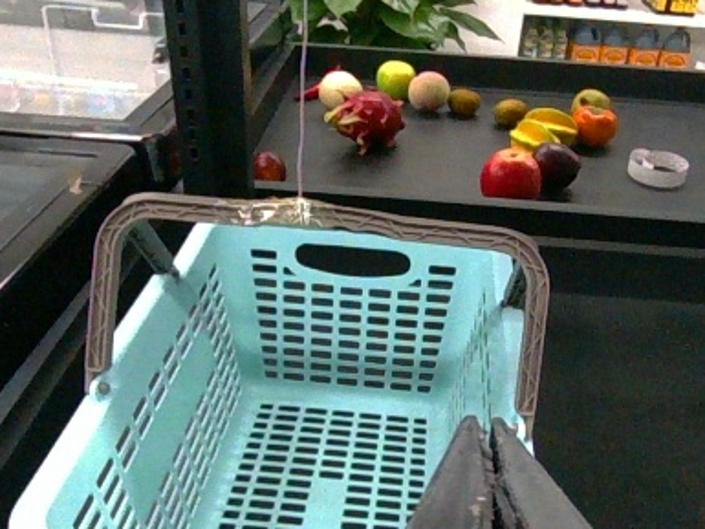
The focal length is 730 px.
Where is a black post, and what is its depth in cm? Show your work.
Pixel: (196, 17)
Edges: (165, 25), (245, 21)
Span in the image = sqrt((245 - 165)^2 + (25 - 21)^2) = 80 px
Actual span ≈ 9.3 cm
Depth = focal length * actual span / span in the image = 730 * 9.3 / 80 = 84.9 cm
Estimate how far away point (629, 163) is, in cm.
137.4
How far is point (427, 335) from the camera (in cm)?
72.3
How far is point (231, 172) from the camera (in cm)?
96.7
